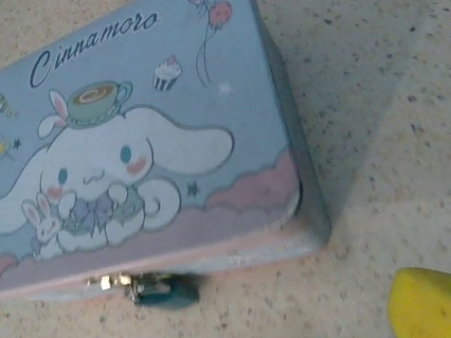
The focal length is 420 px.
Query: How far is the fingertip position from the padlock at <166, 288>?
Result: 4.2 inches
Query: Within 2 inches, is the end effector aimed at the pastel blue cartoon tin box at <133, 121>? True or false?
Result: true
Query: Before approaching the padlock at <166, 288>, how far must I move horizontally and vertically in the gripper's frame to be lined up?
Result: left by 0.2 inches / down by 3.0 inches
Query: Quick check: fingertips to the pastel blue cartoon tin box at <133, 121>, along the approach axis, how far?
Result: 3.8 inches
